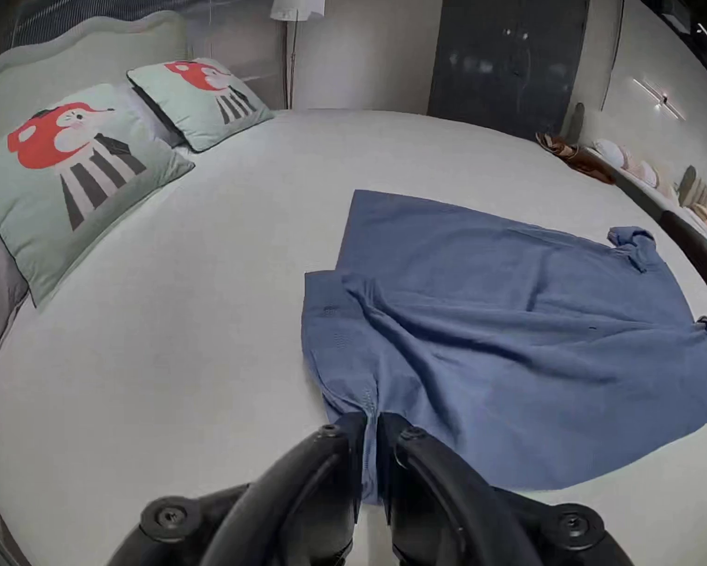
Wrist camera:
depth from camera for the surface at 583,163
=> About 65.4 cm.
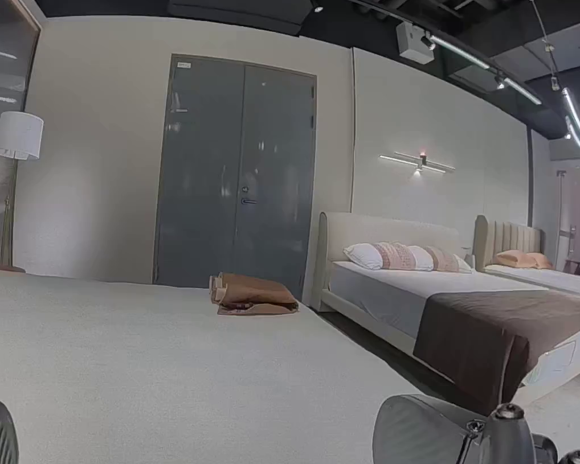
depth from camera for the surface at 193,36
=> About 272.3 cm.
